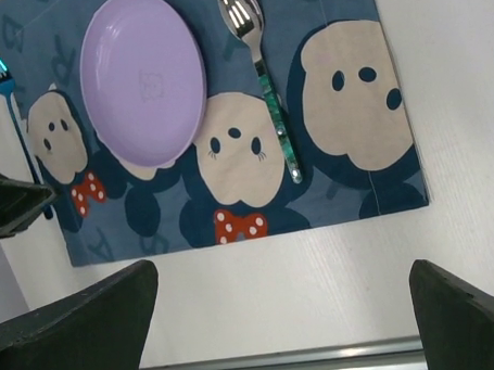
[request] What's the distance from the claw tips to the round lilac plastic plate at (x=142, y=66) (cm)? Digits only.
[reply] 44.7
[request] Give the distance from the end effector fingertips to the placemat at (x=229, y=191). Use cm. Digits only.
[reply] 35.9
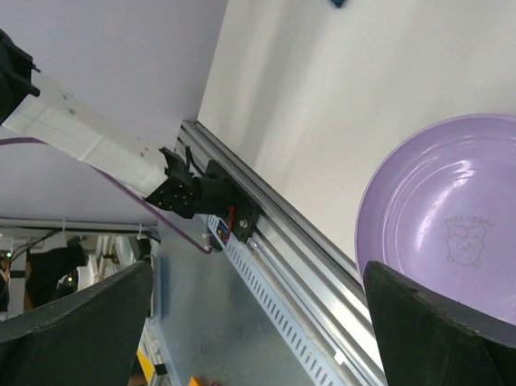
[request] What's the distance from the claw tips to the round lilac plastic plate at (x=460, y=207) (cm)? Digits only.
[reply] 22.6
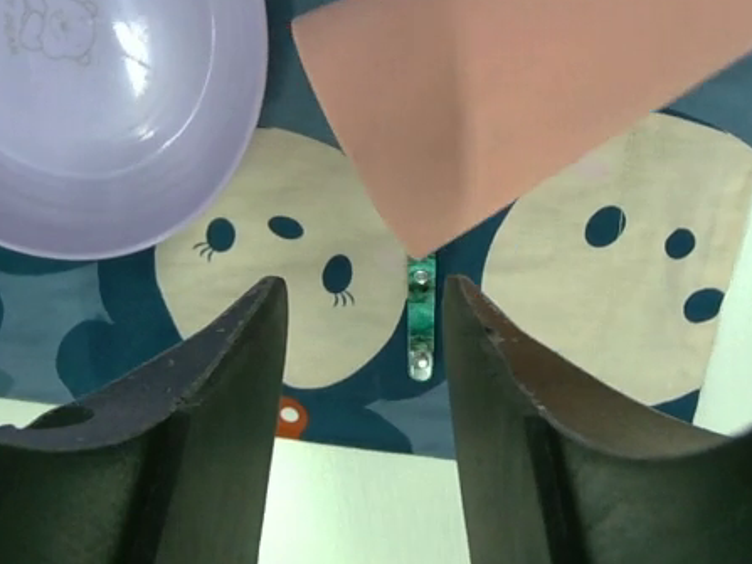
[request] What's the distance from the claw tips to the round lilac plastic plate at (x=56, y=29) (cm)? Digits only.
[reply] 20.1
